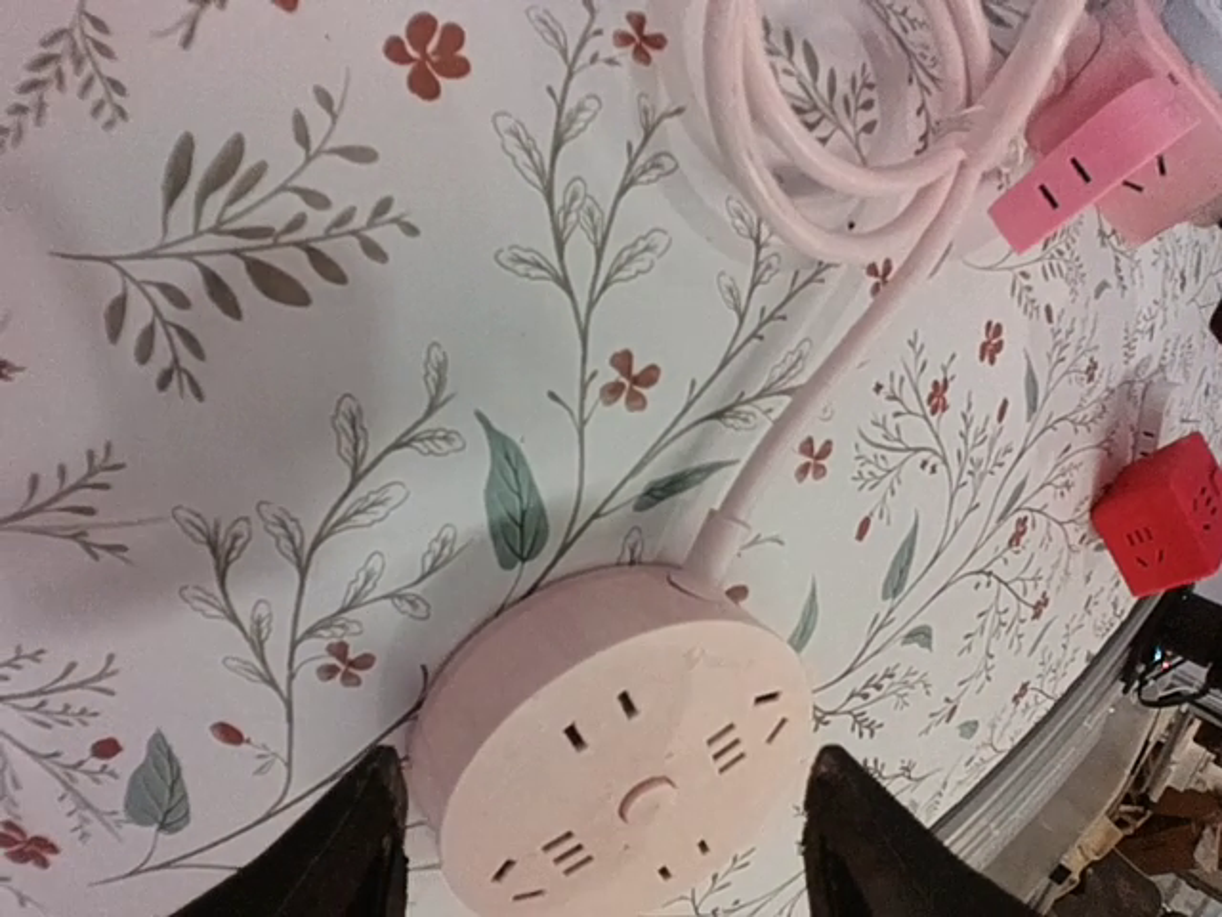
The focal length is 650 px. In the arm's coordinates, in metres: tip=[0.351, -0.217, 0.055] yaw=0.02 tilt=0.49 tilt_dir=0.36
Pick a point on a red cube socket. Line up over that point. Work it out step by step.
Red cube socket: at (1156, 520)
Going straight down, the gripper lands at: (538, 689)
Gap right in the image ~ 0.315 m
Gap up in the image ~ -0.024 m (as if seen from straight overhead; perspective puts the point's pixel above the landing spot)
Image right, in the arm's axes = (cos(yaw), sin(yaw)) = (cos(0.02), sin(0.02)) = (1.000, 0.020)
Image up, in the arm's axes = (-sin(yaw), cos(yaw)) = (-0.020, 1.000)
Move = gap right * image right + gap up * image up = 0.315 * (1.000, 0.020) + (-0.024) * (-0.020, 1.000) = (0.315, -0.018) m
Target = tip + move = (0.351, -0.217) + (0.315, -0.018) = (0.666, -0.235) m
Length of the move = sqrt(0.315**2 + (-0.018)**2) = 0.316 m
Lined up already (within 0.02 m)? 0.316 >= 0.02, so no
